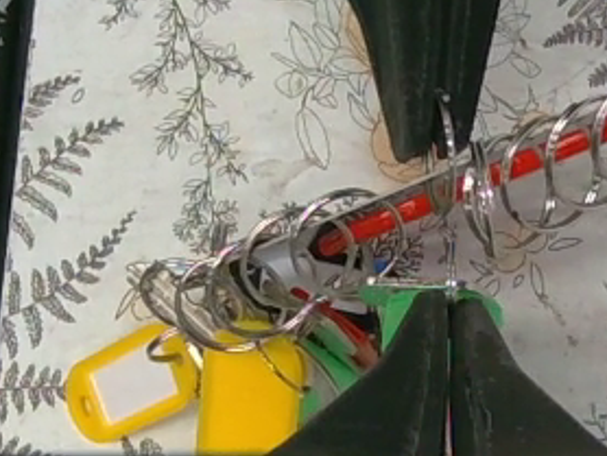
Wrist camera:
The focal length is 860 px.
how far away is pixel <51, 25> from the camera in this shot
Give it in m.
0.273 m

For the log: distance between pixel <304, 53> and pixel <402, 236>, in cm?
12.0 cm

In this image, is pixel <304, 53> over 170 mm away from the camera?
Yes

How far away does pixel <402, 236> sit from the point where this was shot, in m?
0.161 m

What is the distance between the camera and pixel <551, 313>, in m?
0.237 m

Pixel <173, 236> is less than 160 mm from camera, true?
No

